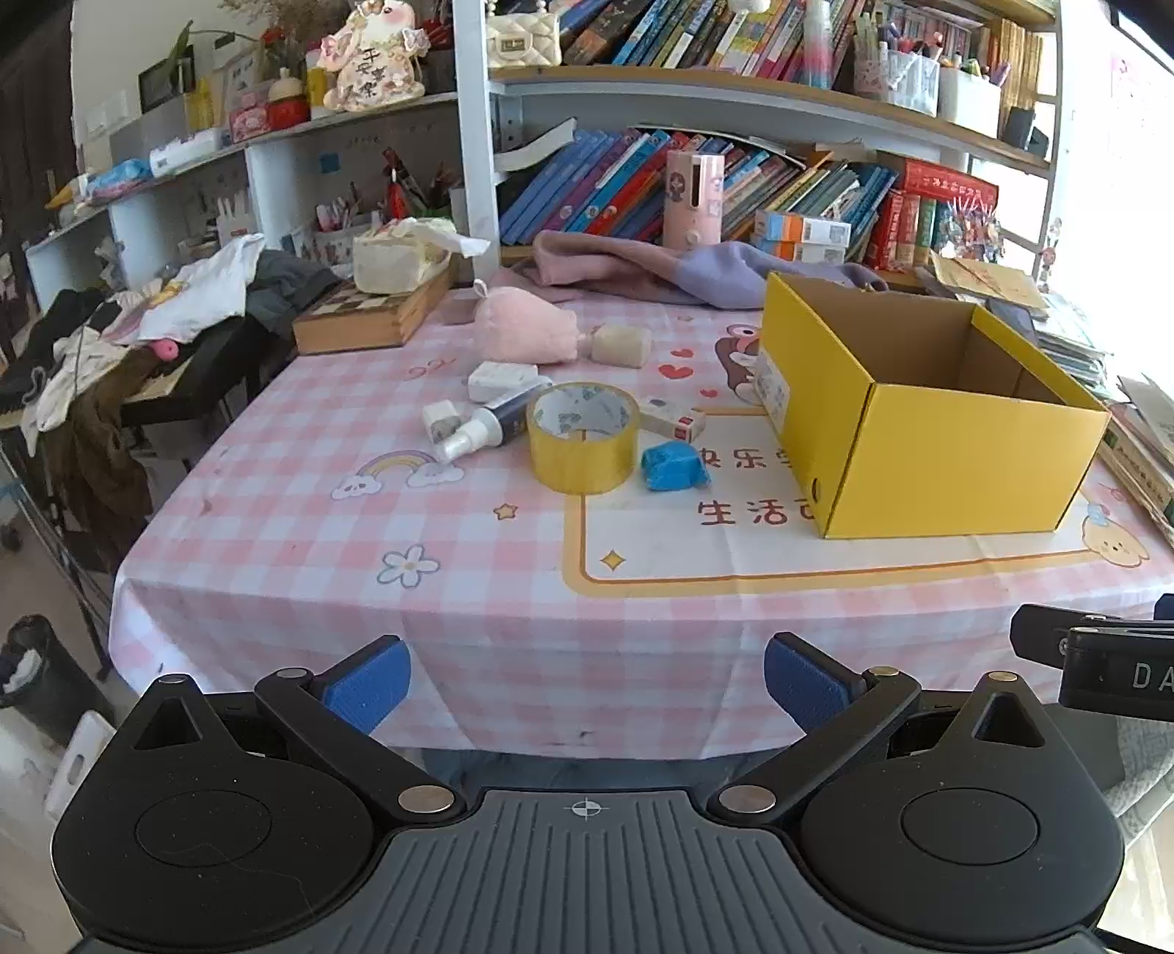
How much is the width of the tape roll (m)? Maybe 0.075 m.
